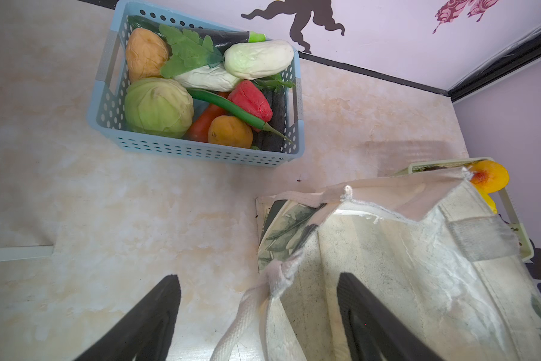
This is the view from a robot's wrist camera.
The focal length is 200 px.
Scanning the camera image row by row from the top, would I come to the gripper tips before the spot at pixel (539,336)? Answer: yes
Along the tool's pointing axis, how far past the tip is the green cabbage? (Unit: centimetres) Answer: 21.6
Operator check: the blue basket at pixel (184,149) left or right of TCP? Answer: left
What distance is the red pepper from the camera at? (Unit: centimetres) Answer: 32.7
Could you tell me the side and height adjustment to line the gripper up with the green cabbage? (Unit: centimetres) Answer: 12.8 to the left and 3.9 up
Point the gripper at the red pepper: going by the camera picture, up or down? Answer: up
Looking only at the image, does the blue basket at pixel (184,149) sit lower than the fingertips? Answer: no
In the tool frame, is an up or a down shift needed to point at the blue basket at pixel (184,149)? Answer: down
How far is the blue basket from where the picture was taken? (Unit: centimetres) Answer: 30.5
